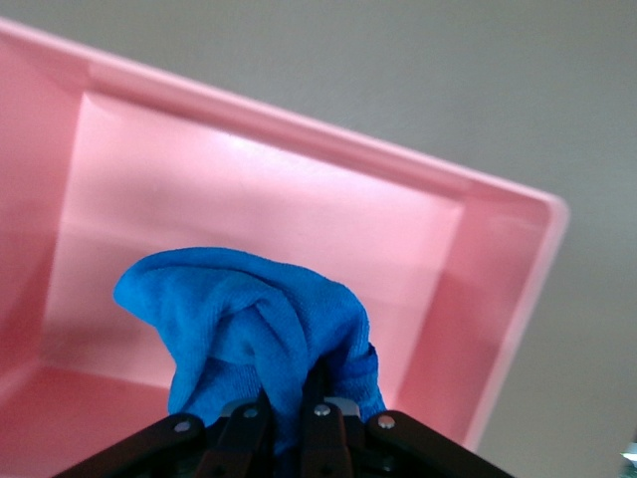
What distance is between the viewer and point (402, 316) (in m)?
0.33

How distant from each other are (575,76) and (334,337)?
0.30 m

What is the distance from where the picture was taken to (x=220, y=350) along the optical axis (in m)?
0.14

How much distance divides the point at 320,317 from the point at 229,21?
0.744 ft

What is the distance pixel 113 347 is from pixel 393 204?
25.0 cm

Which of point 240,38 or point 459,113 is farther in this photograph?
point 459,113

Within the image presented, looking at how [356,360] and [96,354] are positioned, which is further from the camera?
[96,354]

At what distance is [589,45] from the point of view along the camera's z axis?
11.72 inches

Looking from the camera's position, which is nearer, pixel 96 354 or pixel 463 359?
pixel 463 359

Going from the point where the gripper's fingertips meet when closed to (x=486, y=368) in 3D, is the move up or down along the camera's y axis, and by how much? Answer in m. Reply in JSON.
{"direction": "down", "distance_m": 0.023}

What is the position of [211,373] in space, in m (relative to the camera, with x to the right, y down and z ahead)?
(-0.042, 0.051, 0.146)

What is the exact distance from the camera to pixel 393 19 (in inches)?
10.92

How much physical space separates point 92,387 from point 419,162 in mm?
296

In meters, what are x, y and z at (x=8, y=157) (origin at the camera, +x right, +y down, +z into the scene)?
(-0.183, -0.048, 0.223)

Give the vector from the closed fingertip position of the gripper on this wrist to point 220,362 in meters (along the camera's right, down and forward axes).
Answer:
(-0.027, -0.013, -0.018)

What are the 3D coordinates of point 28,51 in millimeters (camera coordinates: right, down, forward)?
(-155, -100, 202)

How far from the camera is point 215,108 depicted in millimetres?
245

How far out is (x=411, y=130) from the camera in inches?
11.64

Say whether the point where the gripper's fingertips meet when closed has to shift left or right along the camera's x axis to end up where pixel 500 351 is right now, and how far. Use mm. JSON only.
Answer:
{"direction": "right", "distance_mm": 123}

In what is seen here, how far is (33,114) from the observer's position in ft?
0.77

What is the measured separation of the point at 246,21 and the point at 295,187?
0.395 feet

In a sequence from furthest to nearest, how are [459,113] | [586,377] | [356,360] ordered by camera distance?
[586,377] → [459,113] → [356,360]

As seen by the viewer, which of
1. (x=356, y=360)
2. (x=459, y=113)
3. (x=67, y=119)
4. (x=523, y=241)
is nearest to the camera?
(x=356, y=360)

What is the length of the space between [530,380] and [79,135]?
0.43 metres

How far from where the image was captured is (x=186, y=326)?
0.14 metres

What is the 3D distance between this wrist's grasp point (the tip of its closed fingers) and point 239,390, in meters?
0.03

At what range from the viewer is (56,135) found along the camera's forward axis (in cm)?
26.0
